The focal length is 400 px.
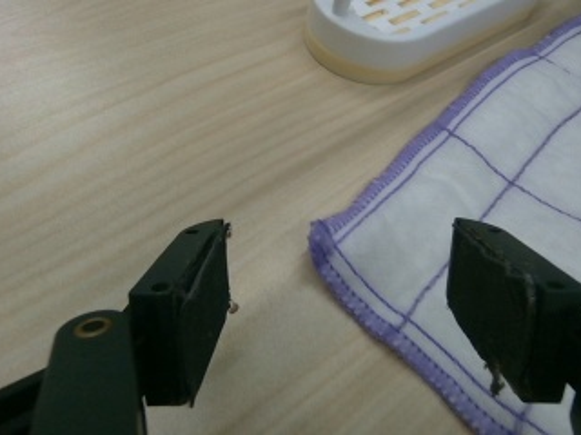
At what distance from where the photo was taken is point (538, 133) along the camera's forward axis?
0.186 metres

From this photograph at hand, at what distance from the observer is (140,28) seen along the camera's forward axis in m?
0.202

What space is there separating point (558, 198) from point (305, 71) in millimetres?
131

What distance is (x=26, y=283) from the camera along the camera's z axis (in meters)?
0.133

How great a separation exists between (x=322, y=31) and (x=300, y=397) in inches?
6.21

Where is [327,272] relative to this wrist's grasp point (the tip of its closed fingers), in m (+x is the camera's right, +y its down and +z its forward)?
(-0.001, 0.012, 0.029)

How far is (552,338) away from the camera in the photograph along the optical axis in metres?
0.067

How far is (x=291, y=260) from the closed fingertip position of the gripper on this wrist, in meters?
0.035

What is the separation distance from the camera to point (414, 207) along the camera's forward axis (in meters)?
0.159

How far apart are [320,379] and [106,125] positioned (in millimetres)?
132

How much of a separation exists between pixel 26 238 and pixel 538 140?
0.220m

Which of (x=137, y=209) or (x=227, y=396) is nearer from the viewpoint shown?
(x=227, y=396)

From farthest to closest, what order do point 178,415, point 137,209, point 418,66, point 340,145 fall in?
point 418,66
point 340,145
point 137,209
point 178,415

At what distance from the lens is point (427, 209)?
0.522 feet

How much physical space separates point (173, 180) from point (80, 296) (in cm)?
5.3

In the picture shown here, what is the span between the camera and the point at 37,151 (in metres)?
0.159

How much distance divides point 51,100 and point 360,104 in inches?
5.38

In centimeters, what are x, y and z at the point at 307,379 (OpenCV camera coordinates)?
(0.6, 5.1, 12.3)

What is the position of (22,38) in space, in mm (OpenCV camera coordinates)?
(-127, -85, 191)

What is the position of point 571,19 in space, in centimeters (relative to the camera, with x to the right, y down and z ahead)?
(17.8, -12.6, 24.0)

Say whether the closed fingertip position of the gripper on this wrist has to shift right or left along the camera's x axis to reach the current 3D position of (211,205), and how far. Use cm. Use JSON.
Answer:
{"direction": "left", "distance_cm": 4.5}

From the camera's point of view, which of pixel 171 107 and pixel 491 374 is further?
pixel 171 107

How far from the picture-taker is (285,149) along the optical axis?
16.9 centimetres

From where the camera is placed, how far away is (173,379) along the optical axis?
67mm

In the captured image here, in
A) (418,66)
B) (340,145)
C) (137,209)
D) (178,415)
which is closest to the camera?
(178,415)

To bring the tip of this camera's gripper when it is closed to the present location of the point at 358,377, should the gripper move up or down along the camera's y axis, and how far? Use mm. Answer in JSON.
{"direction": "down", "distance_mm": 44}

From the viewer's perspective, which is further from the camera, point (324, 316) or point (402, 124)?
point (402, 124)
